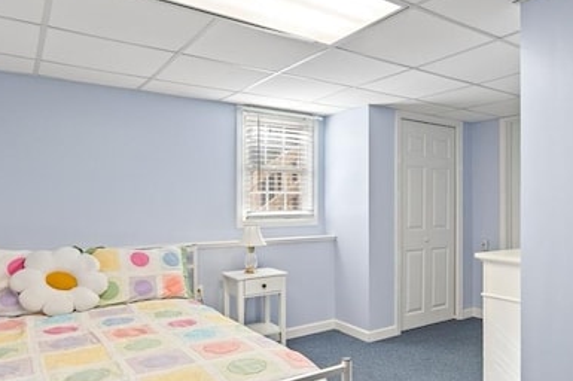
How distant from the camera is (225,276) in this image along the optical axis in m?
4.16

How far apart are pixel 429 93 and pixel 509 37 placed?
4.34 feet

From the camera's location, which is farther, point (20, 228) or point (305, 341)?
point (305, 341)

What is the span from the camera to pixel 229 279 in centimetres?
409

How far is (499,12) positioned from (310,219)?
303cm

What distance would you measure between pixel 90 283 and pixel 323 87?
2.16 meters

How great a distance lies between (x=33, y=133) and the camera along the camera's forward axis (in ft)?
12.2

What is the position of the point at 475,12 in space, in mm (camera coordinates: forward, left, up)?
(2206, -911, 853)

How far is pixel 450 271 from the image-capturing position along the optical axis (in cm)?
492

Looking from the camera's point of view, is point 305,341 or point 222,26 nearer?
point 222,26

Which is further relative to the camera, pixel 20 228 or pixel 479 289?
pixel 479 289

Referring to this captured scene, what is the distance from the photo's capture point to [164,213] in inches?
162

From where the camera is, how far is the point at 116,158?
397 centimetres

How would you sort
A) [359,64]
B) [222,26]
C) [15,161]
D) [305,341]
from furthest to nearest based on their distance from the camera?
[305,341] → [15,161] → [359,64] → [222,26]

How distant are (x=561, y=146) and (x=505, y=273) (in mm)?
972

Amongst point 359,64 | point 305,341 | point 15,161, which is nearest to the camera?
point 359,64

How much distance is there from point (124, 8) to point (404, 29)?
4.42 ft

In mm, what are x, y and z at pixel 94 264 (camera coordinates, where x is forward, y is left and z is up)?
(3373, 1260, -507)

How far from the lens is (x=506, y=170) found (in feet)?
15.6

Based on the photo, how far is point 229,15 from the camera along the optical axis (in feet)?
8.09

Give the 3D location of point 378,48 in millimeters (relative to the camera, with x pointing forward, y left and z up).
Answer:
(2768, -551, 828)

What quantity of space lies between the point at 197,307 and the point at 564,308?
7.53 feet

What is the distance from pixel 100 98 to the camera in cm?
394
